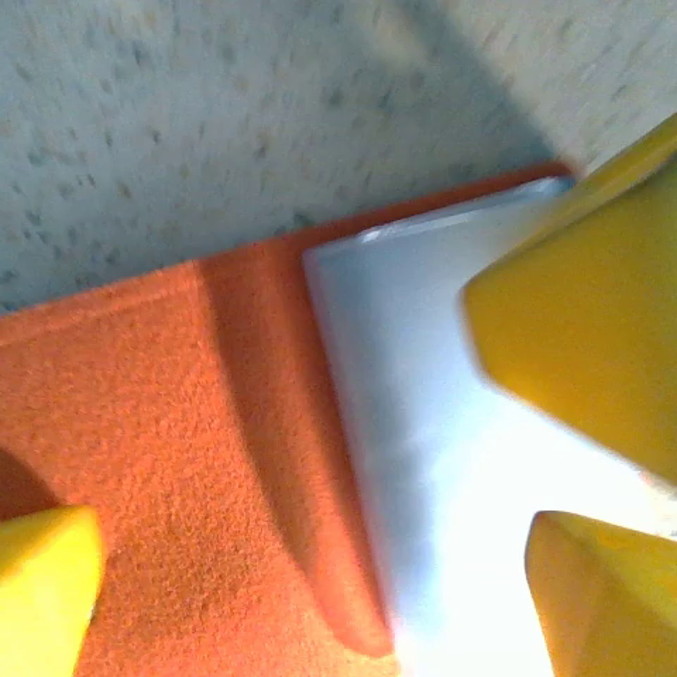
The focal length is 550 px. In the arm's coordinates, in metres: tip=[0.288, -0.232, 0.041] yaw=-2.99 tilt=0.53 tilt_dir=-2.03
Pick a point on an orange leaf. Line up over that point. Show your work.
Orange leaf: at (164, 466)
Spot straight below the gripper: (273, 489)
Gap right in the picture ≈ -0.023 m
Gap up in the picture ≈ 0.008 m
Picture right, in the arm's axes = (cos(yaw), sin(yaw)) = (cos(-2.99), sin(-2.99)) = (-0.989, -0.151)
Picture up, in the arm's axes = (-sin(yaw), cos(yaw)) = (0.151, -0.989)
Move = gap right · picture right + gap up · picture up = -0.023 · (-0.989, -0.151) + 0.008 · (0.151, -0.989) = (0.024, -0.004) m
Target = tip + move = (0.288, -0.232) + (0.024, -0.004) = (0.312, -0.236) m
Distance to move = √(0.024² + (-0.004)²) = 0.024 m
Lined up already (within 0.02 m)? 0.024 ≥ 0.02, so no
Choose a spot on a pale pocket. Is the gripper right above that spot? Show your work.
Pale pocket: at (418, 409)
Spot straight below the gripper: (273, 489)
Gap right in the picture ≈ 0.035 m
Gap up in the picture ≈ 0.016 m
Picture right, in the arm's axes = (cos(yaw), sin(yaw)) = (cos(-2.99), sin(-2.99)) = (-0.989, -0.151)
Picture up, in the arm's axes = (-sin(yaw), cos(yaw)) = (0.151, -0.989)
Move = gap right · picture right + gap up · picture up = 0.035 · (-0.989, -0.151) + 0.016 · (0.151, -0.989) = (-0.032, -0.021) m
Target = tip + move = (0.288, -0.232) + (-0.032, -0.021) = (0.256, -0.253) m
Distance to move = √((-0.032)² + (-0.021)²) = 0.038 m
Lined up (within 0.02 m)? 0.038 ≥ 0.02, so no
